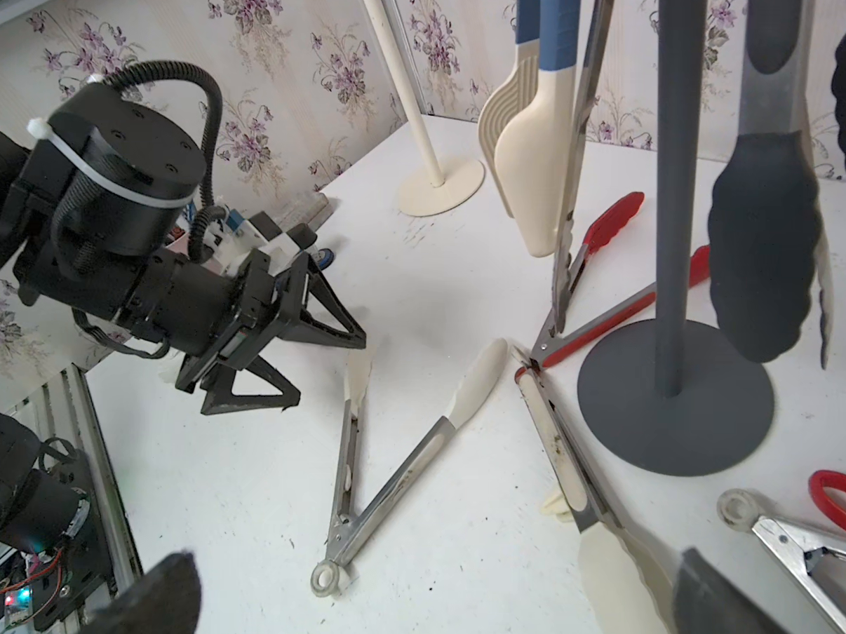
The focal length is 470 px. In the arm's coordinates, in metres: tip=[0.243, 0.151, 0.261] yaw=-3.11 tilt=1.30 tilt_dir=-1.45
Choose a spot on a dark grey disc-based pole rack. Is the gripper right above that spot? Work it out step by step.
Dark grey disc-based pole rack: pixel (676, 399)
Spot straight below the gripper: below the picture
Gap right in the picture ≈ 0.124 m
Gap up in the picture ≈ 0.197 m
Picture right, in the arm's axes = (cos(yaw), sin(yaw)) = (cos(-3.11), sin(-3.11)) = (-1.000, -0.032)
Picture up, in the arm's axes = (-sin(yaw), cos(yaw)) = (0.032, -1.000)
Move = gap right × picture right + gap up × picture up = 0.124 × (-1.000, -0.032) + 0.197 × (0.032, -1.000) = (-0.118, -0.201) m
Goal = tip + move = (0.243, 0.151) + (-0.118, -0.201) = (0.125, -0.050) m
Distance to move = √((-0.118)² + (-0.201)²) = 0.233 m
Lined up (within 0.02 m)? 0.233 ≥ 0.02, so no
